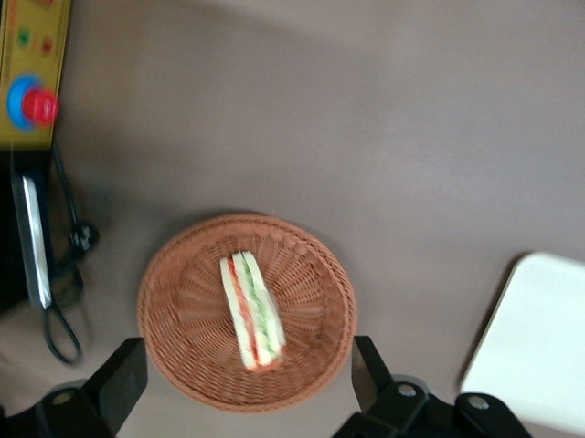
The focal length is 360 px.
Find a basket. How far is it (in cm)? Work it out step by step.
Location: (184, 284)
Edge pixels: (137, 313), (356, 313)
Size in pixels = 356 - 137 = 219 px
Real size: about 28.9 cm
Depth = focal length * real size / size in pixels = 360 * 28.9 / 219 = 47.5 cm
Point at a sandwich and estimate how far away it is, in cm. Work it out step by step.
Location: (251, 311)
Edge pixels: (238, 251), (267, 365)
Size in pixels = sqrt((267 - 238)^2 + (365 - 251)^2) = 118 px
Real size: about 14.9 cm
Depth = focal length * real size / size in pixels = 360 * 14.9 / 118 = 45.5 cm
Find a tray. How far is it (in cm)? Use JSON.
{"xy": [539, 338], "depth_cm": 54.7}
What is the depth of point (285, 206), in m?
0.496
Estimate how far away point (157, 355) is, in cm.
48.6
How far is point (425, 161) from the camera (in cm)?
48.7
